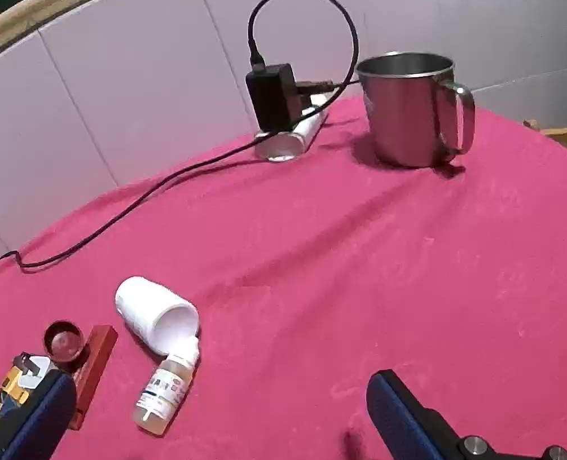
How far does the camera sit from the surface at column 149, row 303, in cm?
Depth: 19.0 centimetres.
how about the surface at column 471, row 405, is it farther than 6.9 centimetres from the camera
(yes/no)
yes
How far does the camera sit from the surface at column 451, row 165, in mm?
It's roughly 289 millimetres from the lens.
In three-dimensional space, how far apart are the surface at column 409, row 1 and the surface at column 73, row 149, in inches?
Looks like 21.4 inches.
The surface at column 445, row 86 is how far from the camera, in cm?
It's about 24.4 centimetres away.
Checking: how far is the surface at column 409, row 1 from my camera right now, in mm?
443 millimetres.
